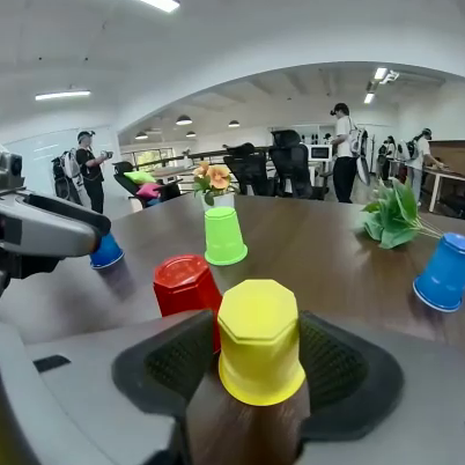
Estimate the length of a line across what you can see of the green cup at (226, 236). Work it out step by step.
Real size ≈ 5.4 cm
Opposite edges: (206, 236), (241, 236)
Size in pixels = 241 - 206 = 35 px
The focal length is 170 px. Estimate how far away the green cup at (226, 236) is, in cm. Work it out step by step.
Distance from the camera = focal length · real size / size in pixels = 170 · 5.4 / 35 = 26.2 cm
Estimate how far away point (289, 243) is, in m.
0.321
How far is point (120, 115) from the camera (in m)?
3.532
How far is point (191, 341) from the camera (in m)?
0.070
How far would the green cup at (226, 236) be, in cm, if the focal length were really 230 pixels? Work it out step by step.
Distance from the camera = focal length · real size / size in pixels = 230 · 5.4 / 35 = 35.5 cm
